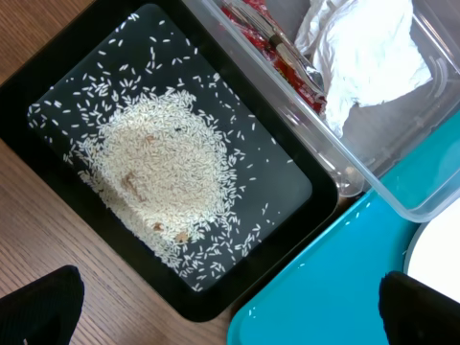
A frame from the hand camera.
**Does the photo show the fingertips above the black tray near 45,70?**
No.

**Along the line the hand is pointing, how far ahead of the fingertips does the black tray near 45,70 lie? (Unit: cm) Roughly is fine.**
The black tray near 45,70: 21 centimeters.

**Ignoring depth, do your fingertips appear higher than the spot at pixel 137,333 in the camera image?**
Yes.

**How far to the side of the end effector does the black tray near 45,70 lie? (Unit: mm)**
Maybe 164 millimeters left.

